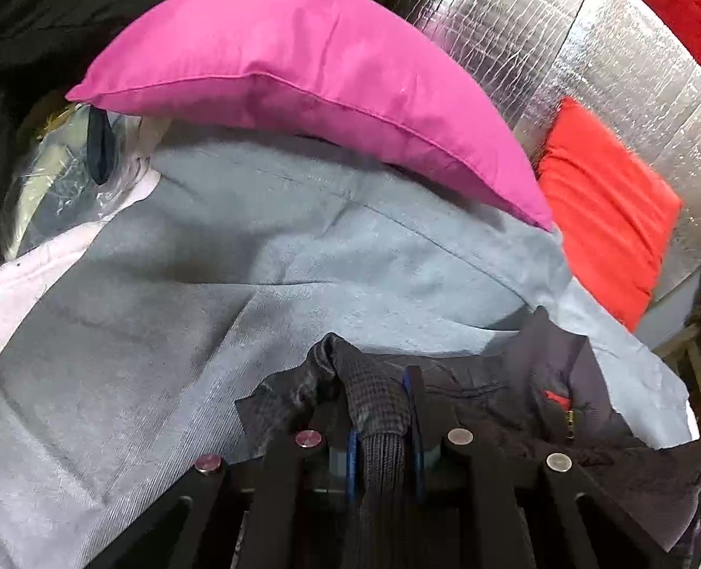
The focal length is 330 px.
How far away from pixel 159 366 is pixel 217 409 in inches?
1.85

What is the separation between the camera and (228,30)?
4.48 inches

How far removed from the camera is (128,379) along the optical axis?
0.531 feet

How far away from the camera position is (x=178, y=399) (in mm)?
168

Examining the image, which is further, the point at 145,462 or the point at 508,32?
the point at 508,32

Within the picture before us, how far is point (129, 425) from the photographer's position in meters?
0.147

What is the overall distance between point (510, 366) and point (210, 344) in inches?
8.89

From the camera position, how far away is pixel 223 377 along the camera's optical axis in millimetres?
184

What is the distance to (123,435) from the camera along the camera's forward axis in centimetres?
14.1

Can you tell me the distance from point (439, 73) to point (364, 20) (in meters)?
0.062

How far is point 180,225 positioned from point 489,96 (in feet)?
1.949

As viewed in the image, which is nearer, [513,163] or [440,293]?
[513,163]

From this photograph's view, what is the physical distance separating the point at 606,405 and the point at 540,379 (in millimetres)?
111

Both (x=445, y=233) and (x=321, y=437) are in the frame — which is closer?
(x=321, y=437)

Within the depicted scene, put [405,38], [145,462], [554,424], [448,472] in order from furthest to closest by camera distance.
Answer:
[554,424] > [405,38] > [145,462] > [448,472]

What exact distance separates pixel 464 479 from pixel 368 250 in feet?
0.642

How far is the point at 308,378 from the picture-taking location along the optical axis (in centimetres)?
13.4

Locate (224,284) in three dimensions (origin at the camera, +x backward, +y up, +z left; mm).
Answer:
(-223, 0, 91)

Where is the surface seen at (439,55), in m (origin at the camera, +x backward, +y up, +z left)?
(-0.191, 0.172, -0.063)

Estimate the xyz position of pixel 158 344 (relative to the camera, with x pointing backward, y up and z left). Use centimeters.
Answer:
(-18.1, -3.8, 12.5)

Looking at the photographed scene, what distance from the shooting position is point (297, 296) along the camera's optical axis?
232 mm

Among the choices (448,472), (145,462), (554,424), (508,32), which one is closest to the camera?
(448,472)

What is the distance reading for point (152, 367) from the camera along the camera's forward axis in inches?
6.77
